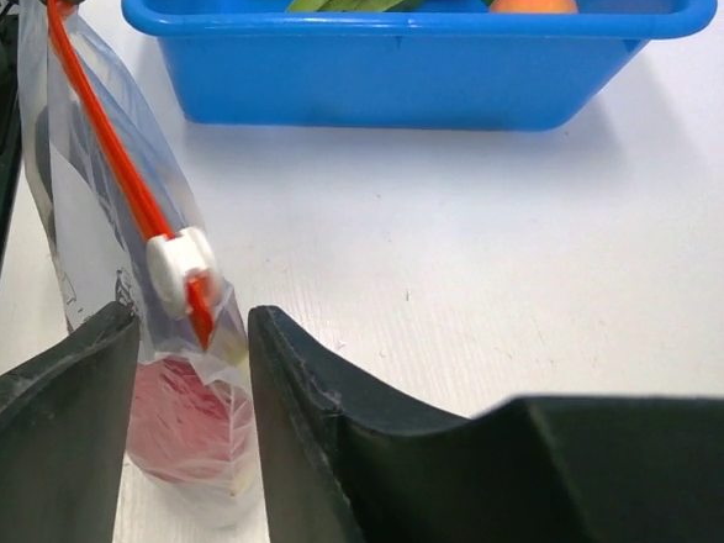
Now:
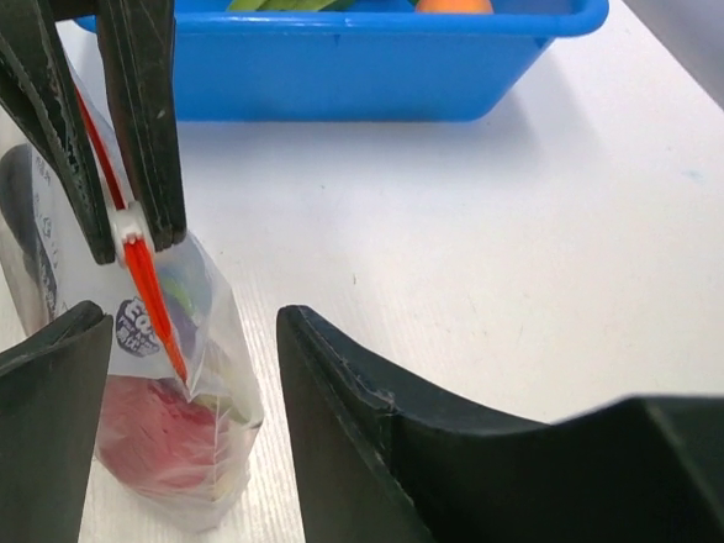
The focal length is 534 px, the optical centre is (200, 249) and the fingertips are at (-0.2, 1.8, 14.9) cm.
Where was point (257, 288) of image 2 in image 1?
[302, 298]
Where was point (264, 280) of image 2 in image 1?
[310, 291]
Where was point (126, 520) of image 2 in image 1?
[151, 521]
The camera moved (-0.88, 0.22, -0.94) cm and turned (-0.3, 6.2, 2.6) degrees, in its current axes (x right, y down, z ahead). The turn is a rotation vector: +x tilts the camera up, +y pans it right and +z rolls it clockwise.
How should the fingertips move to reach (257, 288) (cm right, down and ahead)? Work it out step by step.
In image 1: (302, 298)
Lens distortion: small, but the point shifts too little to triangulate reliably
Depth ≈ 39.7 cm
Right of the camera = (x − centre x) × depth ÷ focal length = (257 − 200) × 39.7 ÷ 534 = 4.2 cm
Down from the camera = (y − centre y) × depth ÷ focal length = (288 − 249) × 39.7 ÷ 534 = 2.9 cm
Offset = (right, down, depth) − fingertips = (4.2, 2.9, 39.7) − (-0.2, 1.8, 14.9) = (4.4, 1.1, 24.8) cm
Between the fingers? no
